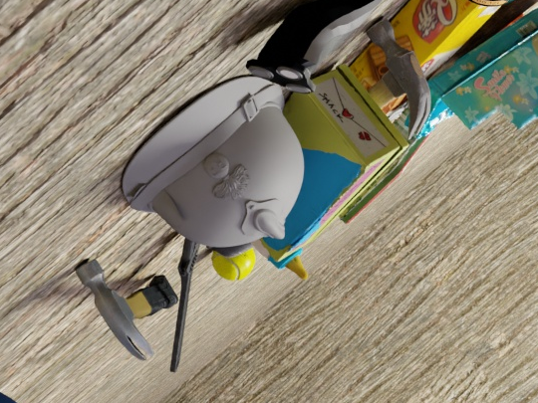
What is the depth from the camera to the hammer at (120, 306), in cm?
109.8
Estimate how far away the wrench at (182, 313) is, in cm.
118.6
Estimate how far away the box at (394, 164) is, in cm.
117.3
